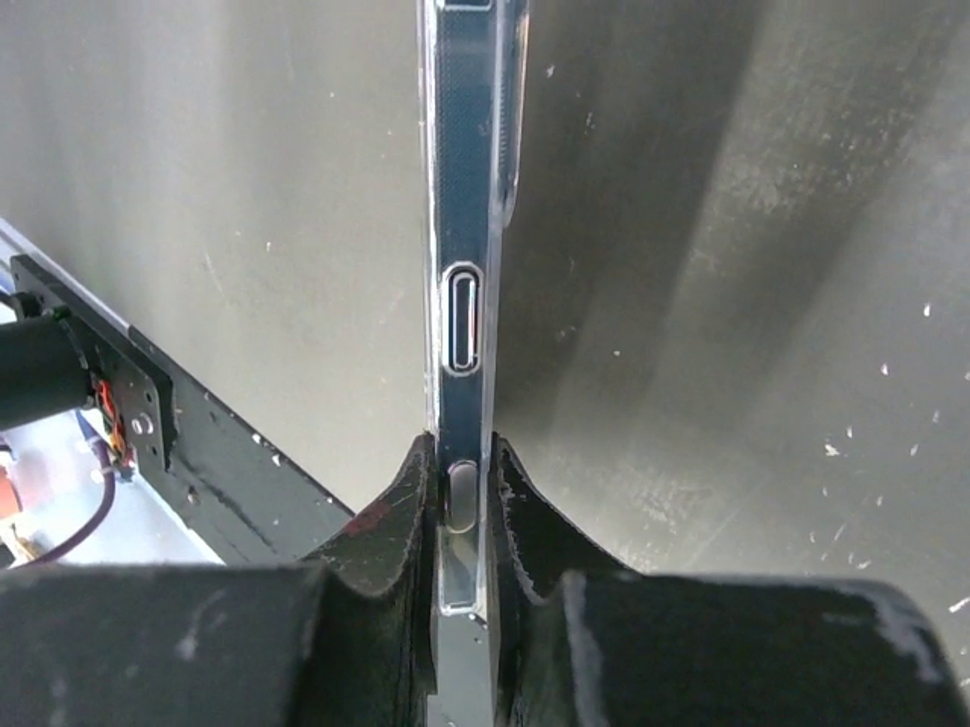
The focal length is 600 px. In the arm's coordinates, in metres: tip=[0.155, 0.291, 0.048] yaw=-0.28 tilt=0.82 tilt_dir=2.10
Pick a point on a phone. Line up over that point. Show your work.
Phone: pixel (473, 38)
Going straight down, the gripper lands at: (549, 402)
Error right in the picture ≈ 0.029 m, after correcting for the viewing angle (in raw pixels, the point is left of the landing spot)
Error up in the picture ≈ 0.084 m
Picture right, in the arm's axes = (cos(yaw), sin(yaw)) = (cos(-0.28), sin(-0.28)) = (0.961, -0.276)
Picture up, in the arm's axes = (-sin(yaw), cos(yaw)) = (0.276, 0.961)
Move = error right × picture right + error up × picture up = 0.029 × (0.961, -0.276) + 0.084 × (0.276, 0.961) = (0.051, 0.073) m
New position = tip + move = (0.155, 0.291) + (0.051, 0.073) = (0.206, 0.364) m
Length of the move = √(0.051² + 0.073²) = 0.089 m
Lined up before the move (within 0.02 m)? 0.089 ≥ 0.02, so no
